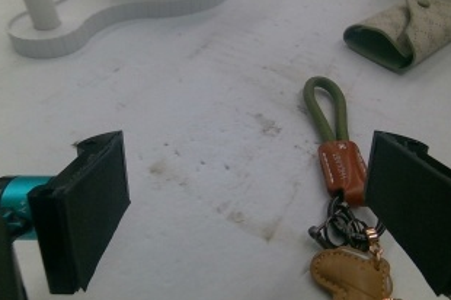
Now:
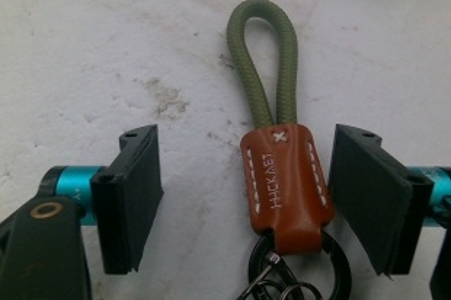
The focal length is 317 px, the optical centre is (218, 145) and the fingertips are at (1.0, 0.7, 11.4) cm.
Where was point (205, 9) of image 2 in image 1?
[286, 79]
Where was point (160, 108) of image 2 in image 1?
[264, 129]
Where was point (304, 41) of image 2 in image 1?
[348, 103]
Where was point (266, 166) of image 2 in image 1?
[336, 159]
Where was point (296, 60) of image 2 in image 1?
[345, 111]
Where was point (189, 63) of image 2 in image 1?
[279, 107]
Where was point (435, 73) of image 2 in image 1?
[430, 129]
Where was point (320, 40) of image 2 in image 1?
[358, 104]
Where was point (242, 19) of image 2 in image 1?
[312, 86]
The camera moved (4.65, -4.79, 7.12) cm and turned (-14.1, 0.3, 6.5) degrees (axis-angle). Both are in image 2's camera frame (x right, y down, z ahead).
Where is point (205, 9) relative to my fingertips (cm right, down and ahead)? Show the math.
Same point in image 1: (286, 79)
Lens distortion: small
With the camera's turn undone = (286, 79) rotated by (14.1, -0.3, -6.5) degrees = (277, -17)
Disparity in x = 277 − 205 = 72 px
Pixels from centre = 277 − 218 = 59 px
Depth = (focal length × move right − pixels from centre × move ahead) / disparity = (317 × 4.65 − 59 × 7.12) / 72 = (1474.05 − 420.08) / 72 = 1053.97 / 72 = 14.6 cm
Right of the camera = (x − centre x) × depth / focal length = (205 − 218) × 14.6 / 317 = -0.6 cm
Down from the camera = (y − centre y) × depth / focal length = (9 − 145) × 14.6 / 317 = -6.3 cm
Offset = (right, down, depth) − fingertips = (-0.6, -6.3, 14.6) − (1.0, 0.7, 11.4) = (-1.6, -7.0, 3.2) cm
Between the fingers? no
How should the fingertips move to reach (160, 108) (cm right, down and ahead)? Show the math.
Same point in image 1: (264, 129)
Lens distortion: small
With the camera's turn undone = (264, 129) rotated by (14.1, -0.3, -6.5) degrees = (258, 43)
Disparity in x = 258 − 160 = 98 px
Pixels from centre = 258 − 218 = 40 px
Depth = (focal length × move right − pixels from centre × move ahead) / disparity = (317 × 4.65 − 40 × 7.12) / 98 = (1474.05 − 284.8) / 98 = 1189.25 / 98 = 12.1 cm
Right of the camera = (x − centre x) × depth / focal length = (160 − 218) × 12.1 / 317 = -2.2 cm
Down from the camera = (y − centre y) × depth / focal length = (108 − 145) × 12.1 / 317 = -1.4 cm
Offset = (right, down, depth) − fingertips = (-2.2, -1.4, 12.1) − (1.0, 0.7, 11.4) = (-3.2, -2.1, 0.7) cm
Between the fingers? no
